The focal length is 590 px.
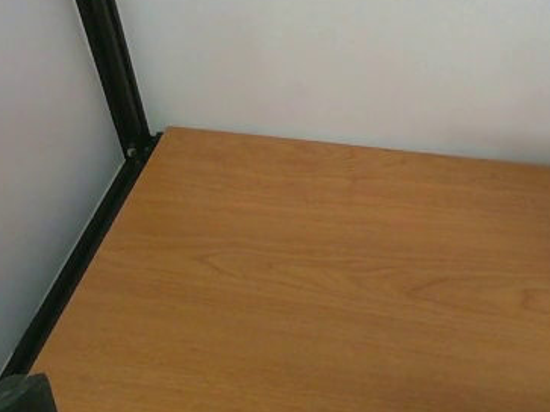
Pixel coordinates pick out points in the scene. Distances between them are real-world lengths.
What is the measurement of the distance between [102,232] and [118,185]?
0.254ft

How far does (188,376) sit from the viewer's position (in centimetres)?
50.5

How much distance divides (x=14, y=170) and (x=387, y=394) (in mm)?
389

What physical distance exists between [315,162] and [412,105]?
5.07 inches

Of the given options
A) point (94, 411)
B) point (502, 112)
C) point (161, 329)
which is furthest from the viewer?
point (502, 112)

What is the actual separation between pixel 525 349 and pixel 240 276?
269 millimetres

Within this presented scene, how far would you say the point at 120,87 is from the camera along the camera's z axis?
69.9 cm

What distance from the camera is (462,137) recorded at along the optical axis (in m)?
0.67

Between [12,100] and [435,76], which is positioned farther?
[435,76]

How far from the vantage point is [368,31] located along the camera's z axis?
23.63 inches

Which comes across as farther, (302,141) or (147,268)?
(302,141)

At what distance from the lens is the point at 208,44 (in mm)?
657

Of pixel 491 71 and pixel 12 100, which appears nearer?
pixel 12 100

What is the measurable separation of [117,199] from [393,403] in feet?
1.33

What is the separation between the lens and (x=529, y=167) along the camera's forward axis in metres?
0.67

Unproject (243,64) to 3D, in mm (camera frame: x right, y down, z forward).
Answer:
(-35, -158, 665)

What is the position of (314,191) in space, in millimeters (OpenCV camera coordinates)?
(44, -16, 654)

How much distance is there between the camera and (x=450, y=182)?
656mm

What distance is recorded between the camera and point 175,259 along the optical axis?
59.6 cm

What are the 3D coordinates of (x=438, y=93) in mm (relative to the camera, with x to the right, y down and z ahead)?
(179, -123, 634)

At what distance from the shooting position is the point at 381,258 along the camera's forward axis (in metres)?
0.58

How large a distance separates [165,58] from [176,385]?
367 mm

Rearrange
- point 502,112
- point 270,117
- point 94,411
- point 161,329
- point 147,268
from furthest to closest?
point 270,117 → point 502,112 → point 147,268 → point 161,329 → point 94,411
